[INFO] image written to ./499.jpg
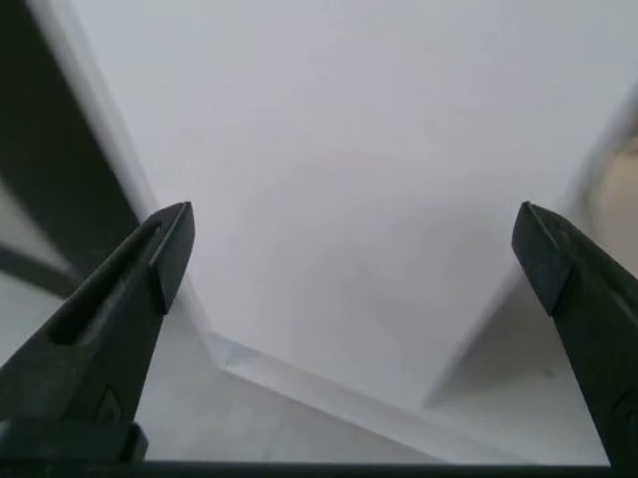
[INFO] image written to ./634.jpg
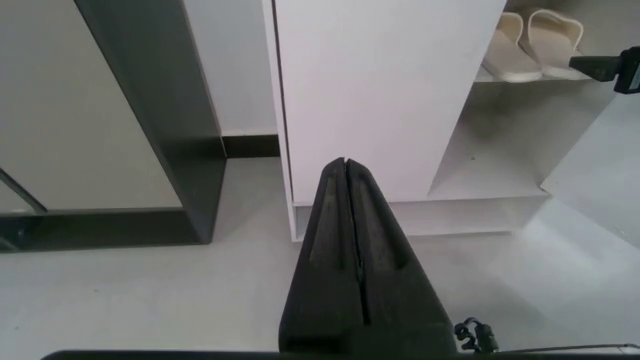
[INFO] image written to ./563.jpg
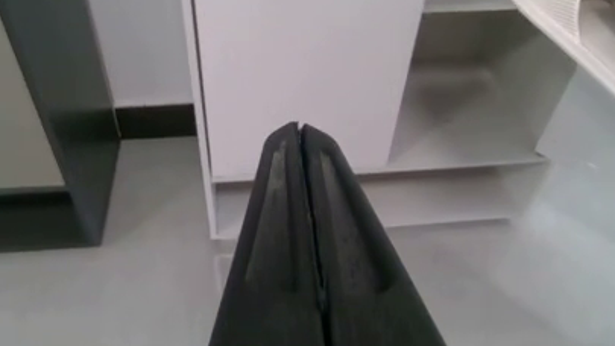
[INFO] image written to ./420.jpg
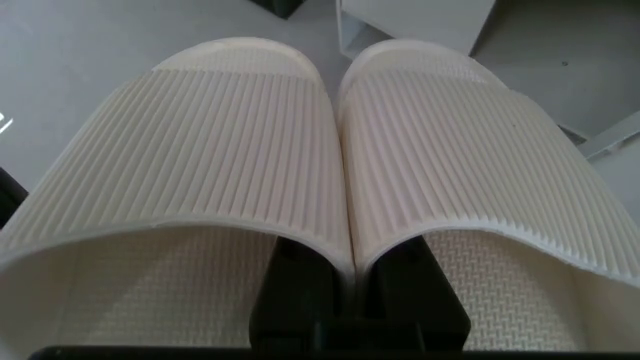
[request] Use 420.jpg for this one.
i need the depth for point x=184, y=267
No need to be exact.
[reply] 5 inches
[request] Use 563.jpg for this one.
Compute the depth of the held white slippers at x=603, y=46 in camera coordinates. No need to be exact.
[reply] 14 inches
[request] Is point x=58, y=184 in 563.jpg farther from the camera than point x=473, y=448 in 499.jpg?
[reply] Yep
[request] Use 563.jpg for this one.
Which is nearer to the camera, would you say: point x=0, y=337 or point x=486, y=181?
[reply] Point x=0, y=337
